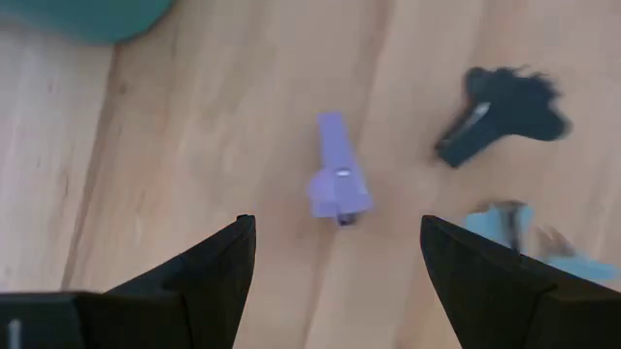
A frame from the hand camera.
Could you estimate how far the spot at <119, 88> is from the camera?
Its depth is about 16.7 cm.
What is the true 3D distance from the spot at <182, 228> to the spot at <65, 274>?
roughly 7.0 cm
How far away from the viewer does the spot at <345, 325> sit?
17.1 cm.
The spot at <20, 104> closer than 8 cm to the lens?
No
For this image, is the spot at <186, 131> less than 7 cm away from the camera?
No
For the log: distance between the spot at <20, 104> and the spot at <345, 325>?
About 21.2 cm apart.
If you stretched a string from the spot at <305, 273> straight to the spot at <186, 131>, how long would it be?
approx 10.0 cm
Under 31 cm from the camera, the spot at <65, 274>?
Yes
